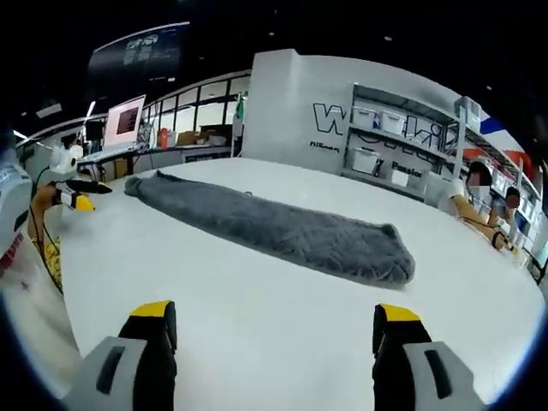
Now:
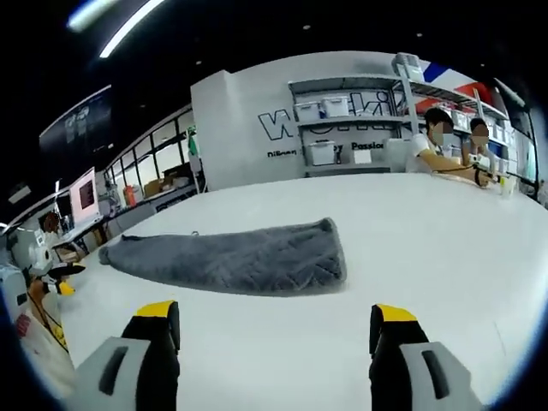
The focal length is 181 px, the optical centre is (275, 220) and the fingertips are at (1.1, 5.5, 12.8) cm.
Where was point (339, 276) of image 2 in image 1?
[408, 278]
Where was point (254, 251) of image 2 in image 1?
[332, 233]
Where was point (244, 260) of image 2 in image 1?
[325, 239]
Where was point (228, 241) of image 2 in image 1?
[295, 214]
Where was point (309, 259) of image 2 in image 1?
[382, 255]
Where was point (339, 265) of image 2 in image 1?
[410, 269]
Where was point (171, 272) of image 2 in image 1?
[235, 228]
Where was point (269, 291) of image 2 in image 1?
[348, 275]
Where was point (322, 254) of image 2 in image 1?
[393, 255]
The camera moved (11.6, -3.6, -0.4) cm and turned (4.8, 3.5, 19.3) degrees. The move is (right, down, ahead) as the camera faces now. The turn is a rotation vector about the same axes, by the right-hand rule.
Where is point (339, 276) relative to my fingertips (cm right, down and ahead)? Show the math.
In image 1: (408, 278)
Lens distortion: too large to triangulate
Estimated depth ≈ 20.1 cm
Right of the camera ≈ 7.8 cm
Down from the camera ≈ 6.9 cm
Offset = (right, down, depth) - fingertips = (7.8, 6.9, 20.1) - (1.1, 5.5, 12.8) = (6.7, 1.4, 7.3) cm
Is that point where the fingertips would close? no
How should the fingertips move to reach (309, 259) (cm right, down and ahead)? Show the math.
In image 1: (382, 255)
Lens distortion: too large to triangulate
Estimated depth ≈ 25.5 cm
Right of the camera ≈ 5.0 cm
Down from the camera ≈ 5.7 cm
Offset = (right, down, depth) - fingertips = (5.0, 5.7, 25.5) - (1.1, 5.5, 12.8) = (3.9, 0.2, 12.7) cm
Is that point where the fingertips would close? no
